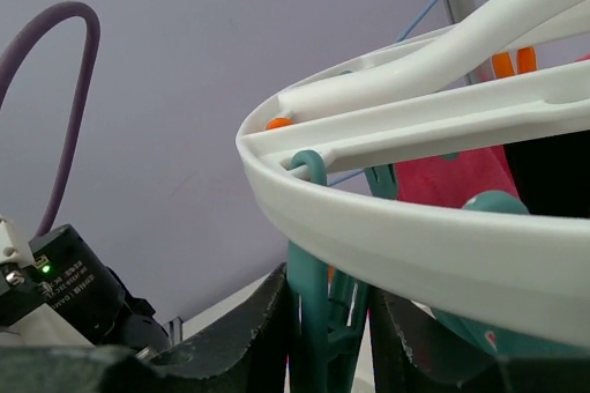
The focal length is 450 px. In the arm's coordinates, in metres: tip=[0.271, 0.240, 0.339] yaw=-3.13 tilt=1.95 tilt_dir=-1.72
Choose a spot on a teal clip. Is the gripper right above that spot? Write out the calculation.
Teal clip: pixel (323, 363)
Where the gripper would land: (330, 278)
Error right in the image ≈ -0.005 m
Error up in the image ≈ -0.028 m
Image right, in the arm's axes = (cos(yaw), sin(yaw)) = (cos(-3.13), sin(-3.13)) = (-1.000, -0.012)
Image up, in the arm's axes = (-sin(yaw), cos(yaw)) = (0.012, -1.000)
Move = error right × image right + error up × image up = -0.005 × (-1.000, -0.012) + (-0.028) × (0.012, -1.000) = (0.005, 0.028) m
Target = tip + move = (0.271, 0.240) + (0.005, 0.028) = (0.276, 0.268) m
Length of the move = √(0.005² + 0.028²) = 0.028 m
Lined up (within 0.02 m)? 0.028 ≥ 0.02, so no
